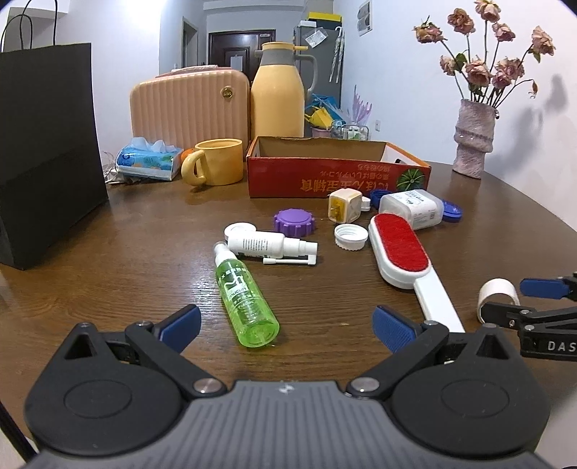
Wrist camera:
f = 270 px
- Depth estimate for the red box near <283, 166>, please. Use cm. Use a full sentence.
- The estimated depth of the red box near <283, 166> from the camera is 41.8 centimeters.
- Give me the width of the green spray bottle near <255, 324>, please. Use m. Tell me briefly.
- The green spray bottle near <255, 324> is roughly 0.030 meters across.
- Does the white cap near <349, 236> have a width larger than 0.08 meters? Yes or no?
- no
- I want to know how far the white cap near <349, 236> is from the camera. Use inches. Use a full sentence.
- The estimated depth of the white cap near <349, 236> from the camera is 12.4 inches.
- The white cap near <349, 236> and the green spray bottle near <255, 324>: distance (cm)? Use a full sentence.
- Measured point to point, the white cap near <349, 236> and the green spray bottle near <255, 324> are 17.6 centimeters apart.
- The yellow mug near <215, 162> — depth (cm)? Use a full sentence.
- In this image, the depth of the yellow mug near <215, 162> is roughly 47.4 centimeters.
